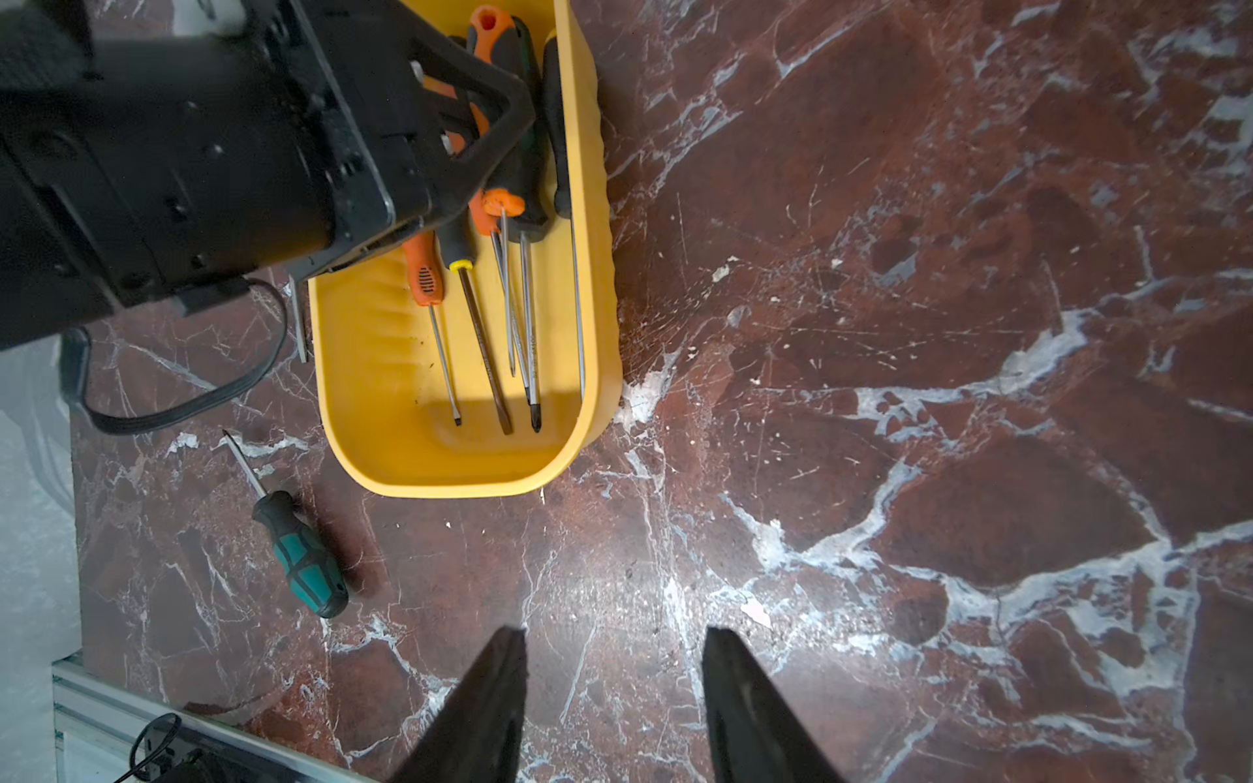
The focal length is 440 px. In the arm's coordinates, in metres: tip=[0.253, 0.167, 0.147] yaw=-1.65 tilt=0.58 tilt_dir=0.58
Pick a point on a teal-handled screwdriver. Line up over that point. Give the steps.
Teal-handled screwdriver: at (310, 569)
Where the gripper would land: (718, 495)
Gap right in the picture ≈ -0.274 m
Gap up in the picture ≈ -0.067 m
Picture right, in the arm's axes = (cos(yaw), sin(yaw)) = (cos(-1.65), sin(-1.65)) = (-0.079, -0.997)
Picture up, in the arm's axes = (-sin(yaw), cos(yaw)) = (0.997, -0.079)
Move = gap right · picture right + gap up · picture up = -0.274 · (-0.079, -0.997) + (-0.067) · (0.997, -0.079) = (-0.045, 0.278) m
Target = tip + move = (0.253, 0.167) + (-0.045, 0.278) = (0.208, 0.445) m
Distance to move = √((-0.045)² + 0.278²) = 0.282 m
Lined up already (within 0.02 m)? 0.282 ≥ 0.02, so no
